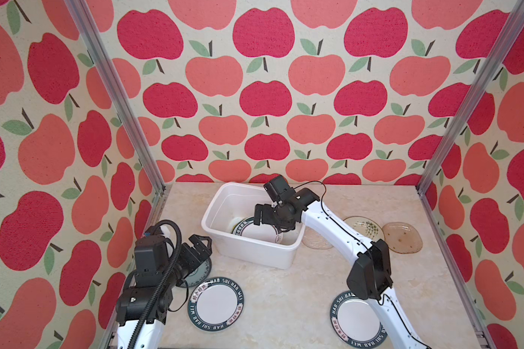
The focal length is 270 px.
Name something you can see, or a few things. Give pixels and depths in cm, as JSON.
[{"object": "beige speckled plate", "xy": [402, 237], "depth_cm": 106.9}]
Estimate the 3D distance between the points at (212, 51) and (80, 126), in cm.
44.6
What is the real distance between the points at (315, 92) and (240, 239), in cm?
57.7
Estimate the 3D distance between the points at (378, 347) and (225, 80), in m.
0.968
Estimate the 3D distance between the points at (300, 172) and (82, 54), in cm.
83.6
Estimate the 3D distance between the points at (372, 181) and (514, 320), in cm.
69.9
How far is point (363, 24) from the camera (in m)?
0.810
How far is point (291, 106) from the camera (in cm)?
100.2
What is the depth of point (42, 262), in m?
0.641
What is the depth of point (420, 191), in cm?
125.9
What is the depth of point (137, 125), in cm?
102.7
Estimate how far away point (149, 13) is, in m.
0.776
